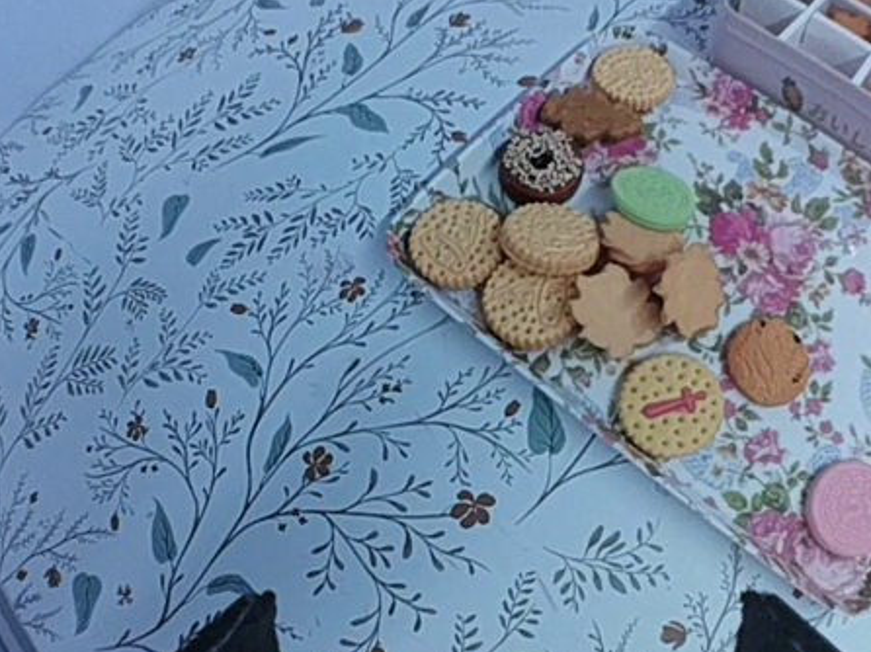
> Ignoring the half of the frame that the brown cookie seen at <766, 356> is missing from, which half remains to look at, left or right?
right
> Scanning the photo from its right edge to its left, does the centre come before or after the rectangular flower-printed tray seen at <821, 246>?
after
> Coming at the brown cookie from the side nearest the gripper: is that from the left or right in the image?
left
